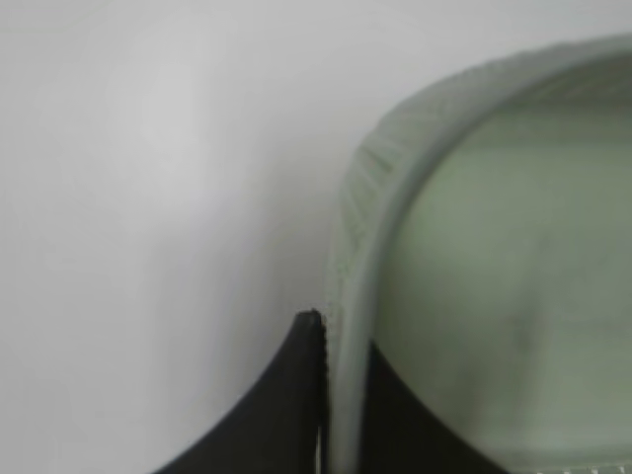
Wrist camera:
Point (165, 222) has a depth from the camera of 230 millimetres.
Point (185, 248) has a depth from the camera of 232 millimetres.
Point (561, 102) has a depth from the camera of 173 millimetres.
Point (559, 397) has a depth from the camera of 185 millimetres.
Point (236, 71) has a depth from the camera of 223 millimetres.
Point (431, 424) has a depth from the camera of 74 millimetres.
